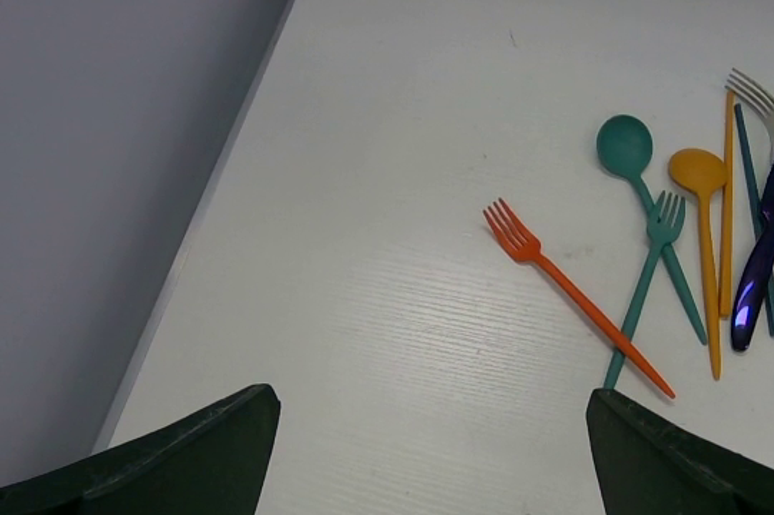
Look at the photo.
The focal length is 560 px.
If you crop this photo a little at a time from the bottom edge, which of the metal fork seen at 758,97 or the orange fork seen at 520,243 gets cut off first?

the orange fork

Reading the picture downward from its upper edge, which comes last, the orange fork seen at 520,243 or the metal fork seen at 758,97?

the orange fork

Horizontally in the camera view, the space between the metal fork seen at 758,97 and the orange fork seen at 520,243 lies on which side of the orange fork seen at 520,243, right or left?

right

If this photo were printed on thin paper and viewed through the back against a light, would the orange fork seen at 520,243 appear to the right or left of the metal fork seen at 758,97?

right

